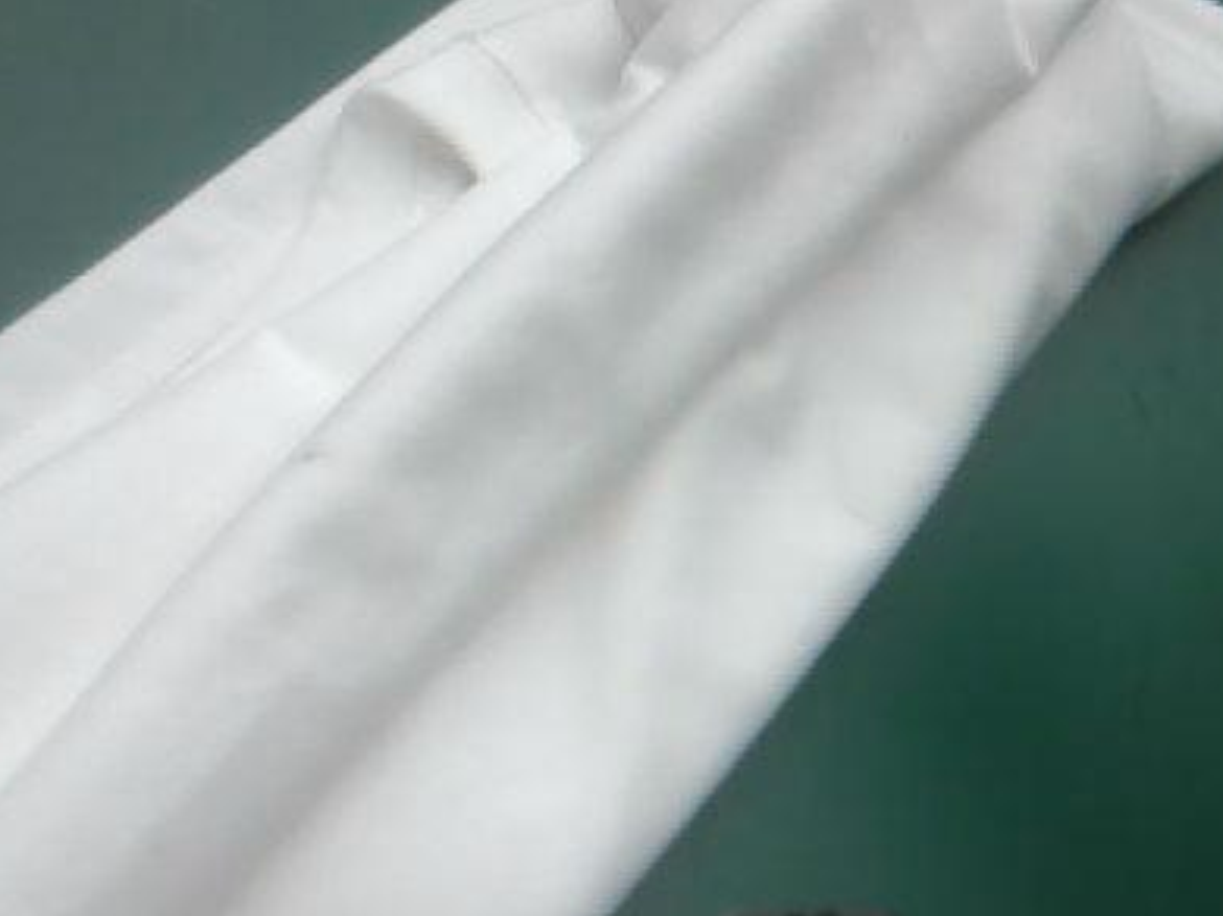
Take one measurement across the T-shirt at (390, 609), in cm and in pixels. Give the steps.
True span ≈ 14.1 cm
Endpoints: (29, 315), (668, 836)
Apparent span = sqrt((668 - 29)^2 + (836 - 315)^2) = 824 px
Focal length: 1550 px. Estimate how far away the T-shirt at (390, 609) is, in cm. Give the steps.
Depth = focal length * true span / apparent span = 1550 * 14.1 / 824 = 26.5 cm
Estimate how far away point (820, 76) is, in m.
0.316
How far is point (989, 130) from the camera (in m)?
0.348
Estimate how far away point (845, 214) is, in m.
0.326
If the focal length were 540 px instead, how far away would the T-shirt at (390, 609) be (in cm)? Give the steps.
Depth = focal length * true span / apparent span = 540 * 14.1 / 824 = 9.2 cm
